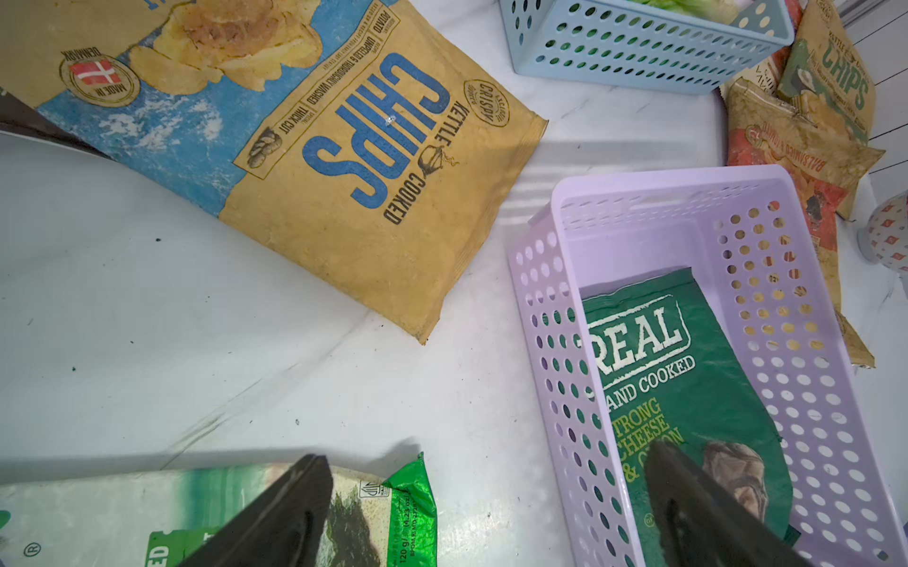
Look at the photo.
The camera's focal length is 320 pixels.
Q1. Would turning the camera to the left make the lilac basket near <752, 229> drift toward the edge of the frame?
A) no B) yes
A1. B) yes

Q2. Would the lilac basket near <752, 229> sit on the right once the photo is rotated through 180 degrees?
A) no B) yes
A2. A) no

